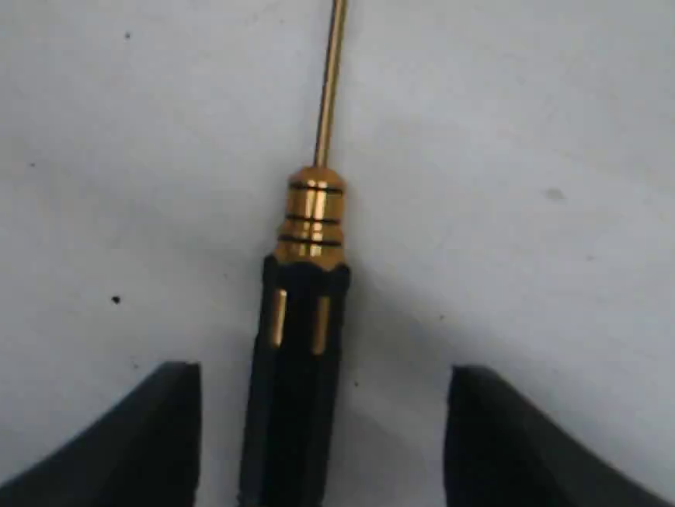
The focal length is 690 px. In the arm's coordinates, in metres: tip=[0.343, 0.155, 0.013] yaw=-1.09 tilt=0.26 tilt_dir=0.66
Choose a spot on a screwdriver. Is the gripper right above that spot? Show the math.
Screwdriver: at (296, 365)
Spot straight below the gripper: (326, 382)
Gap right in the picture ≈ -0.006 m
Gap up in the picture ≈ 0.003 m
Picture right, in the arm's axes = (cos(yaw), sin(yaw)) = (cos(-1.09), sin(-1.09)) = (0.462, -0.887)
Picture up, in the arm's axes = (-sin(yaw), cos(yaw)) = (0.887, 0.462)
Move = gap right × picture right + gap up × picture up = -0.006 × (0.462, -0.887) + 0.003 × (0.887, 0.462) = (0.000, 0.007) m
Target = tip + move = (0.343, 0.155) + (0.000, 0.007) = (0.343, 0.162) m
Distance to move = √(0.000² + 0.007²) = 0.007 m
Lined up (within 0.02 m)? 0.007 < 0.02, so yes
